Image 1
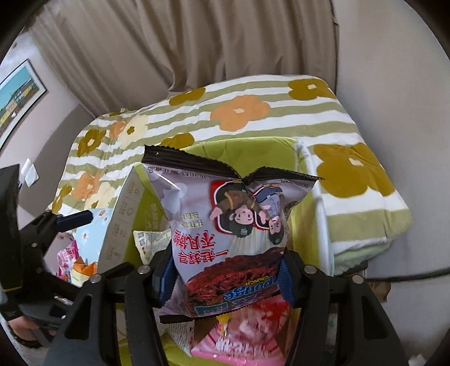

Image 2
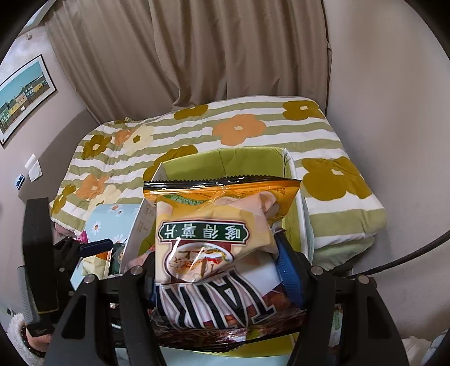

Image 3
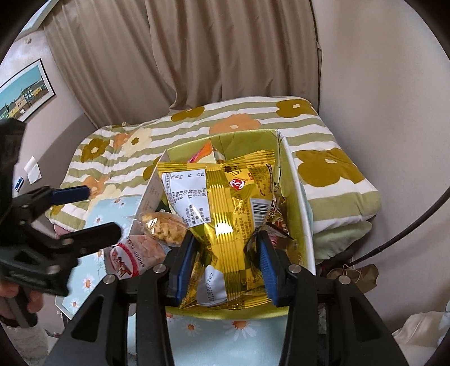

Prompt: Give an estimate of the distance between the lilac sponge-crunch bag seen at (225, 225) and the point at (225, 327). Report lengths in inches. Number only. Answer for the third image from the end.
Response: 5.7

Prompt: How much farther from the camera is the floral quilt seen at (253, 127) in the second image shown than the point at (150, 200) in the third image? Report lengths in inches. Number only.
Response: 22.4

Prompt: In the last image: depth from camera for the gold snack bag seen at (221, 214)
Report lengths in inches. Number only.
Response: 3.8

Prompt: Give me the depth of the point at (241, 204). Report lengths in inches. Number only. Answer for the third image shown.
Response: 3.9

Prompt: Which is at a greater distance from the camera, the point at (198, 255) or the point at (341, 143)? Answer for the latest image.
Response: point at (341, 143)

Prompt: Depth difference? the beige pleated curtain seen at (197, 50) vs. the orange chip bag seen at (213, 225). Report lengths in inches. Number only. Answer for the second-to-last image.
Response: 31.6

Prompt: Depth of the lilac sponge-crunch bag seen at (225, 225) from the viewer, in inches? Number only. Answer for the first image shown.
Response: 3.3

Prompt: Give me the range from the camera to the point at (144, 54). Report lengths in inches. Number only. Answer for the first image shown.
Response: 33.6

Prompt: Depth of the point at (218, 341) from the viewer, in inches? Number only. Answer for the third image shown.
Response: 8.4

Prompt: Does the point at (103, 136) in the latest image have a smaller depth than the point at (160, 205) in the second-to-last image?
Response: No

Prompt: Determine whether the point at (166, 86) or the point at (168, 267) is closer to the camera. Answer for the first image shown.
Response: point at (168, 267)

